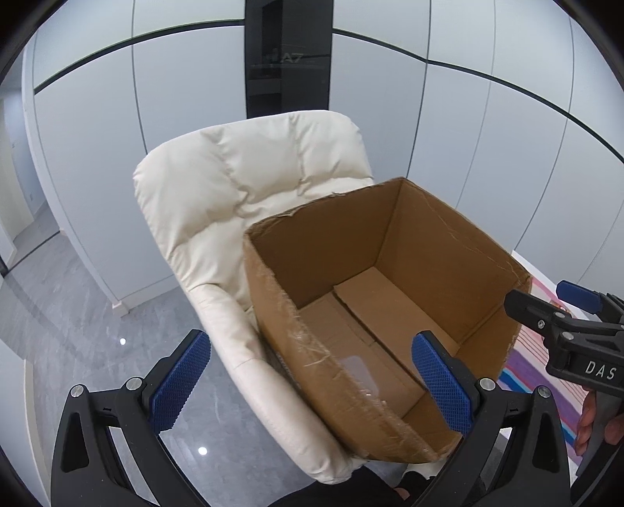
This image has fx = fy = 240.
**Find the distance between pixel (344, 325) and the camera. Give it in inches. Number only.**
16.0

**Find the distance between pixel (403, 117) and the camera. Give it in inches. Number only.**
44.8

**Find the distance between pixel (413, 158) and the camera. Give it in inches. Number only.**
55.2

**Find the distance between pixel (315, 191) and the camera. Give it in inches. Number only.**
20.6

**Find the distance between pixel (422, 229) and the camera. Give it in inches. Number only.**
14.9

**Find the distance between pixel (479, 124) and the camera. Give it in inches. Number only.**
35.4

